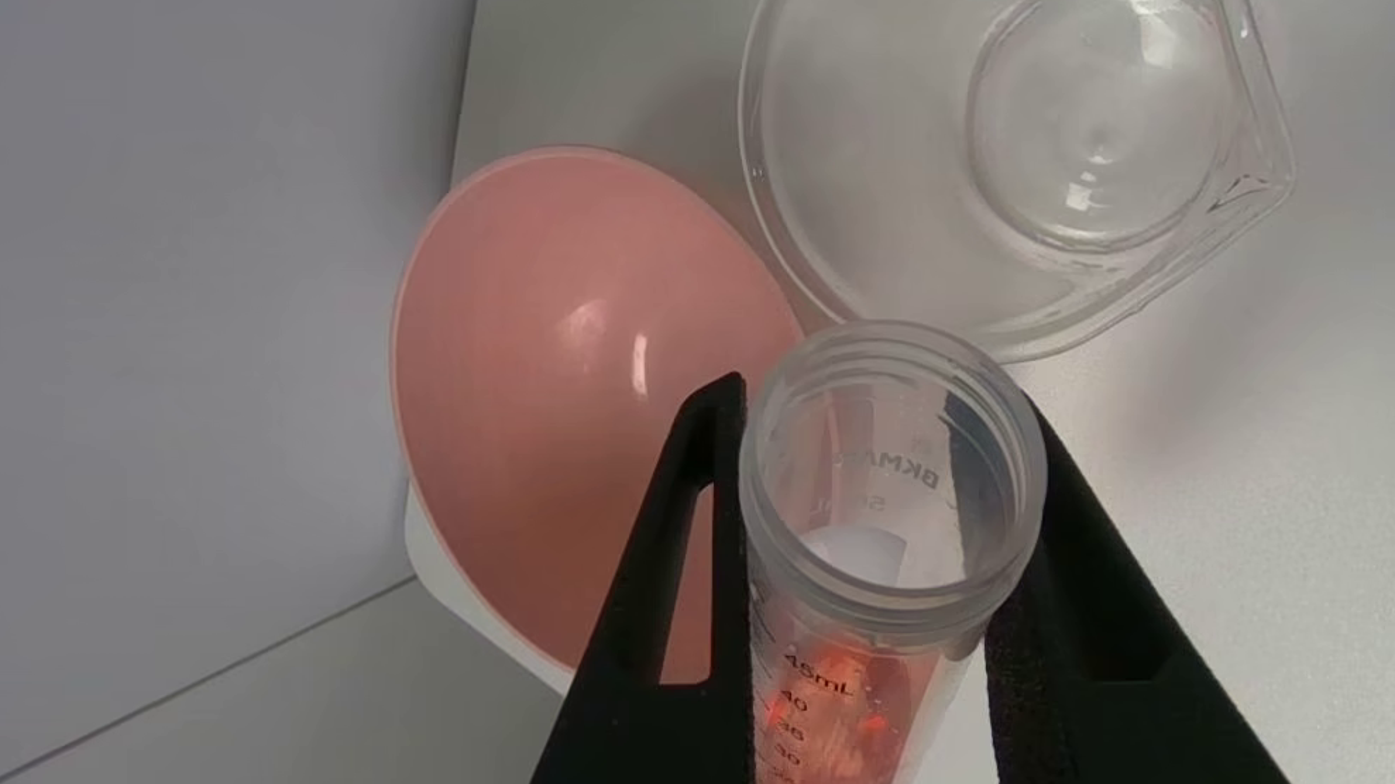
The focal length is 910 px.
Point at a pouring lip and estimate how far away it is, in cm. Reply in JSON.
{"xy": [1014, 145], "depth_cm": 23.8}
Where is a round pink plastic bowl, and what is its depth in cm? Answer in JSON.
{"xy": [549, 398], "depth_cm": 30.2}
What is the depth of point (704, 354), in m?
0.292
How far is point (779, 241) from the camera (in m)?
0.276
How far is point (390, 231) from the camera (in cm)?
32.9
